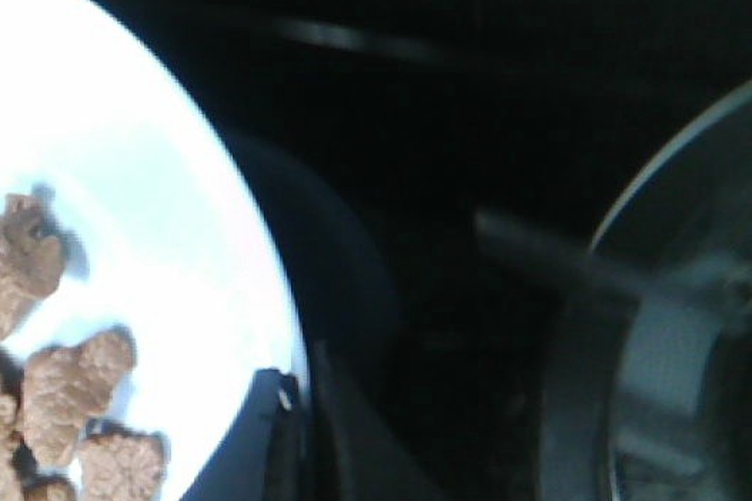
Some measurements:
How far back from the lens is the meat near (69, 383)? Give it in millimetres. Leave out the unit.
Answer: 144
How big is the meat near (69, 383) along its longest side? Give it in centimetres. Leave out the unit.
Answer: 2.9
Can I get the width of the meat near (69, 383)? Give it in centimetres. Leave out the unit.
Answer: 1.9
